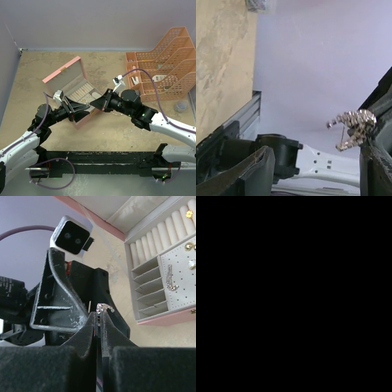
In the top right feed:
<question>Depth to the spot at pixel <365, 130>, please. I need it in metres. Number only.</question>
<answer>0.148</answer>
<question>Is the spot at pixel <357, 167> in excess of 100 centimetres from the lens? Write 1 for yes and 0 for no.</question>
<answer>0</answer>
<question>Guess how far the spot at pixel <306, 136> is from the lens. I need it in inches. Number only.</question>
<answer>33.2</answer>
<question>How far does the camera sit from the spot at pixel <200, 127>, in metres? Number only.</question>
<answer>0.485</answer>
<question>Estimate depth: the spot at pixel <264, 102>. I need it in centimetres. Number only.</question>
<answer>83.9</answer>
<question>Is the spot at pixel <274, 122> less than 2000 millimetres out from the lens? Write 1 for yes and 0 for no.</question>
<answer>1</answer>
